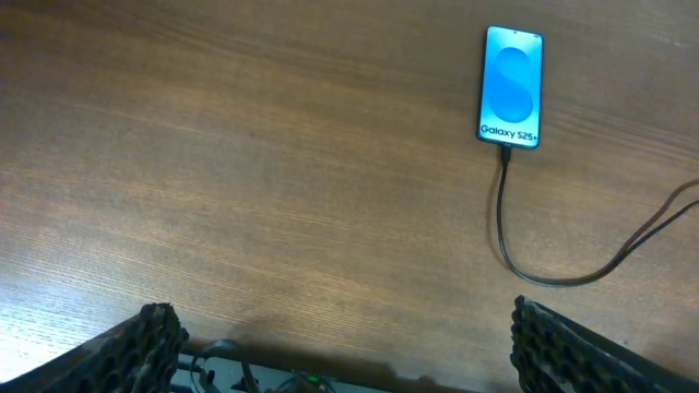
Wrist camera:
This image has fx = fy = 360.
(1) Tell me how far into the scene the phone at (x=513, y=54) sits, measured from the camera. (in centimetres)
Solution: It's about 43.9cm away.
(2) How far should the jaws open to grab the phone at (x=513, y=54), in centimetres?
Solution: roughly 7.3cm
